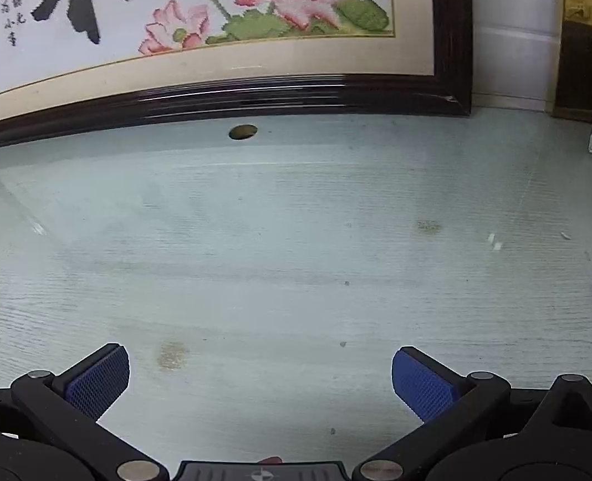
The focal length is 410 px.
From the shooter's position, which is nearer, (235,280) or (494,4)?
(235,280)

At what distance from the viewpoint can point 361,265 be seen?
28.7 centimetres

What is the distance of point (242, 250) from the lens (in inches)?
12.06

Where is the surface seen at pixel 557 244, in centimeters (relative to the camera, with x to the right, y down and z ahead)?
(21.2, 0.2, 28.7)

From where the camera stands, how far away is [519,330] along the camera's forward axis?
0.237m

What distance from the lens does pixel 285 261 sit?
0.294 metres

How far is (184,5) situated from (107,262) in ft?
1.039

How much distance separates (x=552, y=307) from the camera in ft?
0.806

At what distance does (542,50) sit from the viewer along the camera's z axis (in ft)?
1.364

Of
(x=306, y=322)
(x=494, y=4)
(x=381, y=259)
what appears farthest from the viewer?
(x=494, y=4)

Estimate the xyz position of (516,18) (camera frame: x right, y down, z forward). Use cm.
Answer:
(27.7, -27.3, 40.4)

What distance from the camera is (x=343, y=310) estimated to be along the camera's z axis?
0.856 feet

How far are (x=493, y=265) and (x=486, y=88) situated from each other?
0.303m

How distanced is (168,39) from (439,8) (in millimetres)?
319

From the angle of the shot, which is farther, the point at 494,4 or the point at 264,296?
the point at 494,4

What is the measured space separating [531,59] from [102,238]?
53.0 centimetres

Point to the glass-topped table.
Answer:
[259, 255]

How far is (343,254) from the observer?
0.974 feet
